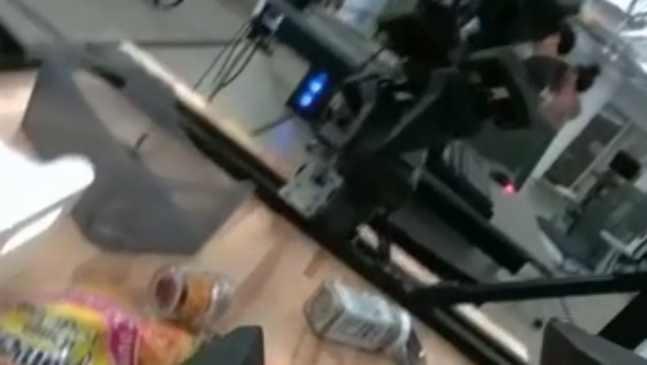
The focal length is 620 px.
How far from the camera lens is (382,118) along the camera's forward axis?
558mm

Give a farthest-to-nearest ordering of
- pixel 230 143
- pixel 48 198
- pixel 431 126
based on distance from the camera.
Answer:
pixel 230 143
pixel 431 126
pixel 48 198

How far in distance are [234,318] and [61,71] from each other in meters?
0.256

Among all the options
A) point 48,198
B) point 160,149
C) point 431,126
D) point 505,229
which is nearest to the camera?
point 48,198

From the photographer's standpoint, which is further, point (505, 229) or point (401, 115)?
point (505, 229)

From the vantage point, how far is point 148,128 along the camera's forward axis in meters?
0.671

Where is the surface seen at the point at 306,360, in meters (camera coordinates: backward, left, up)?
(-0.540, 0.015, -0.159)

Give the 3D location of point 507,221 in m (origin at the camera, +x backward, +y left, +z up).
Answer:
(-1.337, -0.407, -0.086)

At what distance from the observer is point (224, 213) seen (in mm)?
562

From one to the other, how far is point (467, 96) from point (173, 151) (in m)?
0.318

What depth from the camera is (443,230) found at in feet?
3.828

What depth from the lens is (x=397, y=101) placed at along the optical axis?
55.8 centimetres

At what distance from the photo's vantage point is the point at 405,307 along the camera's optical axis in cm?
76.8

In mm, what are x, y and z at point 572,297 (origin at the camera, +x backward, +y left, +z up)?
(-780, -326, -150)

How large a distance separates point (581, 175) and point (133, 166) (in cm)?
456.7

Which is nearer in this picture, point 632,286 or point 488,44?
point 488,44

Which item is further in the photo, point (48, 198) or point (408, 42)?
point (408, 42)

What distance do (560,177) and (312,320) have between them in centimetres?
439.7

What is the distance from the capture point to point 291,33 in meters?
1.261

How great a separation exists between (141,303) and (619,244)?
15.125 ft

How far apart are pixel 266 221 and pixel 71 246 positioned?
11.41 inches

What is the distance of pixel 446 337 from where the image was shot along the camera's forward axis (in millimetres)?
766

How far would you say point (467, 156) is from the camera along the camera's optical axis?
4.926 ft
